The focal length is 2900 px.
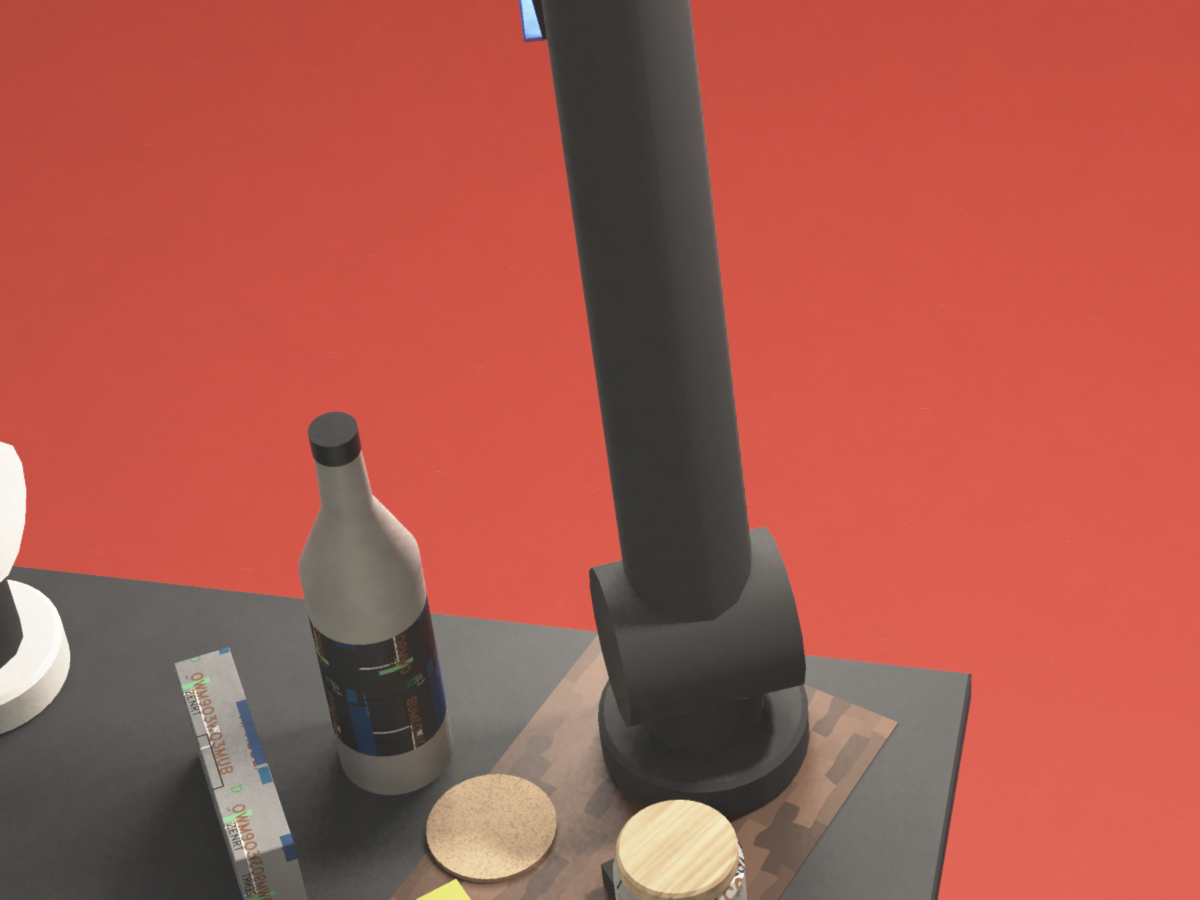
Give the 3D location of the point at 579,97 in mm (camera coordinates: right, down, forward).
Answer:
(-11, -194, 1593)

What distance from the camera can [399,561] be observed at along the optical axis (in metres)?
1.785

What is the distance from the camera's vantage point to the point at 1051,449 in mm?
3023

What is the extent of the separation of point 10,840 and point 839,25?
1955 mm

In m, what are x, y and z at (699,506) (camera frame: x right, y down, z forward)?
(0.060, 0.034, 1.742)

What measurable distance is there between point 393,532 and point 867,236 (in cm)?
158.8

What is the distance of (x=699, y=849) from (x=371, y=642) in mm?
263

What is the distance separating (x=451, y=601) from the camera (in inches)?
115.61

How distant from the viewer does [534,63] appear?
11.681ft

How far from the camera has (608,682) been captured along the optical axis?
1.921 m

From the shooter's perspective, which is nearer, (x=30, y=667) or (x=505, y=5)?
(x=30, y=667)

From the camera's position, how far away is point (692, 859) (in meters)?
1.670

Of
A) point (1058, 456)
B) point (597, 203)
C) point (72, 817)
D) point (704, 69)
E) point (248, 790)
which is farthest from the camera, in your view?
point (704, 69)

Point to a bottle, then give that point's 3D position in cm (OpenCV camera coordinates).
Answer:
(371, 625), at (-14.1, 10.9, 179.4)

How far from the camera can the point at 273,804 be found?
1792mm

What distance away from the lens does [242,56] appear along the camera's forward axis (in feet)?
11.867

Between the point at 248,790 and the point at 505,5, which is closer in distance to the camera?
the point at 248,790

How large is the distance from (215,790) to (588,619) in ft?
3.691
